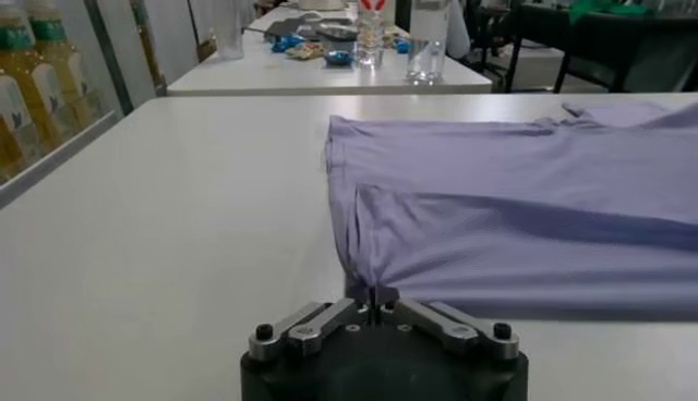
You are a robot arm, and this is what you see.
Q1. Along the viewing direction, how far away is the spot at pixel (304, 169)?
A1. 36.9 centimeters

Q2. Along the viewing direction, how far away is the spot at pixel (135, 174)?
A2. 35.7 centimeters

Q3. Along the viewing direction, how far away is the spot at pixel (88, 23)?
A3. 150.7 centimeters

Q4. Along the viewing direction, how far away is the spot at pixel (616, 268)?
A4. 24.5 centimeters

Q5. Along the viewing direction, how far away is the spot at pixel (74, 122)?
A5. 57.8 centimeters

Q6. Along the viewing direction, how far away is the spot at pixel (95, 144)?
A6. 41.1 centimeters

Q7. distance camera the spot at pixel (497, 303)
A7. 22.2 centimeters

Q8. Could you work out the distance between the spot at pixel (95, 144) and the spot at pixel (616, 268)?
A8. 51.7 centimeters

